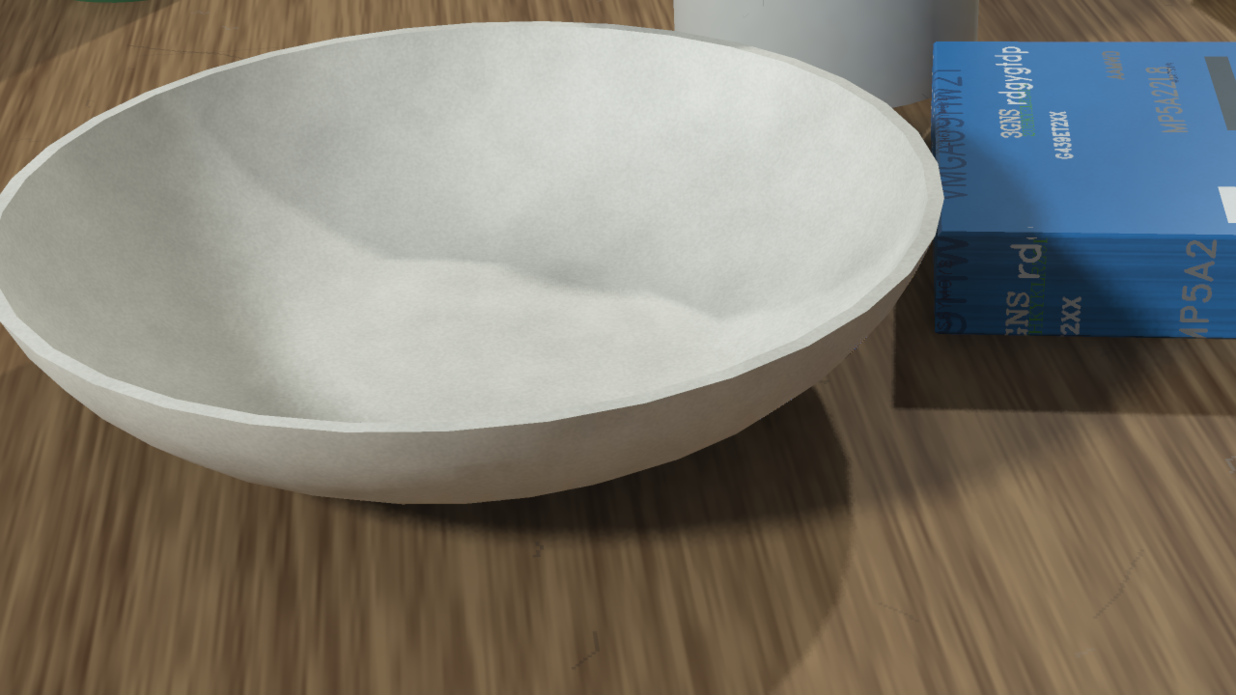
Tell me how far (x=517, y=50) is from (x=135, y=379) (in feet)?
0.432

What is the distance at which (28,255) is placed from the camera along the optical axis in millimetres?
427

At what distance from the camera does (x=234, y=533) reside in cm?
39.6

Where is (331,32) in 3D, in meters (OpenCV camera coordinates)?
(-0.081, -0.089, 0.622)

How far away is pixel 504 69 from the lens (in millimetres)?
503

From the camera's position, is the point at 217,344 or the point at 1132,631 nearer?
the point at 1132,631

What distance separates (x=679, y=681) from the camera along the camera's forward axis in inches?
13.88

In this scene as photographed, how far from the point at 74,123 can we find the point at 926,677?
312 mm

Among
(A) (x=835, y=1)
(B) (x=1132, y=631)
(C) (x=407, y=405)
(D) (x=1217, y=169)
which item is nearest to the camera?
(B) (x=1132, y=631)

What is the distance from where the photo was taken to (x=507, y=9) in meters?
0.633

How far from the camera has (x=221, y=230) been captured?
473 mm

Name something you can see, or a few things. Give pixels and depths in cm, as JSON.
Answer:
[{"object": "bowl", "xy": [464, 255], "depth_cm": 48.3}]

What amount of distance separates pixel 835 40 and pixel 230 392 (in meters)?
0.193

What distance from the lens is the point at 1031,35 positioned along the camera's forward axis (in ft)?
1.960

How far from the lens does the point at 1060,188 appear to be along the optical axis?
1.492 ft

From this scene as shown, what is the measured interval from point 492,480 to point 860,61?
22.7cm

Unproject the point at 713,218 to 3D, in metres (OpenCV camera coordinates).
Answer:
(0.021, -0.028, 0.475)

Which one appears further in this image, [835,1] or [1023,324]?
[835,1]
